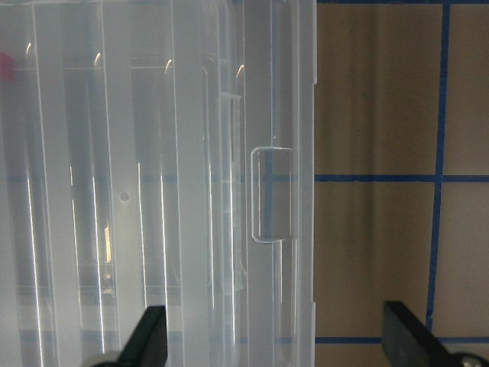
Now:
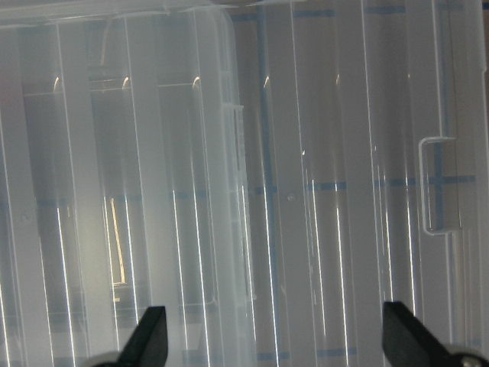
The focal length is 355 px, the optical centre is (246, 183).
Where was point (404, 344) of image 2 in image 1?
on the gripper
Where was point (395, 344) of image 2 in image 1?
on the gripper
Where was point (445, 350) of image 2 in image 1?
on the gripper
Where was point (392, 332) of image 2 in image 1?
on the gripper
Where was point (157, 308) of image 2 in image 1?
on the gripper
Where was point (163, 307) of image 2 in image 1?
on the gripper
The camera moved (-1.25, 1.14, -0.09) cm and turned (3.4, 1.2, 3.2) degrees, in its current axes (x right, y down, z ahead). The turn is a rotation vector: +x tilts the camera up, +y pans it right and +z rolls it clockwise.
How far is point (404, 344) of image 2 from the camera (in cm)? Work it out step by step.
Match in image 1: it moves with the camera, so can't triangulate
Depth ≈ 12.5 cm
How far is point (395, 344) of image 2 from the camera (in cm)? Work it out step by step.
Match in image 1: it moves with the camera, so can't triangulate
Depth ≈ 13.3 cm
